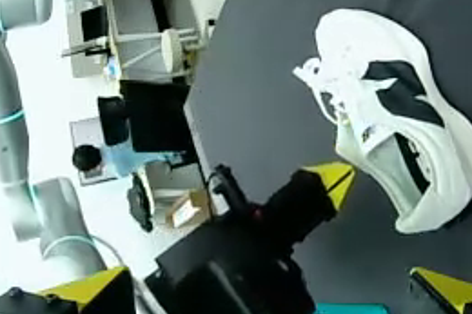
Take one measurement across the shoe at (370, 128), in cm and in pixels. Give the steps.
Actual span ≈ 12.6 cm
Edges: (336, 151), (435, 87)
Span in pixels = √((435 − 336)² + (151 − 87)²) = 118 px
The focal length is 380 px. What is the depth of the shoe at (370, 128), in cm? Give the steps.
Distance = focal length × actual span / span in pixels = 380 × 12.6 / 118 = 40.6 cm
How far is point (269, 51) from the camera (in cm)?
70.3
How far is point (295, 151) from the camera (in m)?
0.694
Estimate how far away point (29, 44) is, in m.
3.360
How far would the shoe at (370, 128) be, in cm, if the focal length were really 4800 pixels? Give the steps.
Distance = focal length × actual span / span in pixels = 4800 × 12.6 / 118 = 512.5 cm
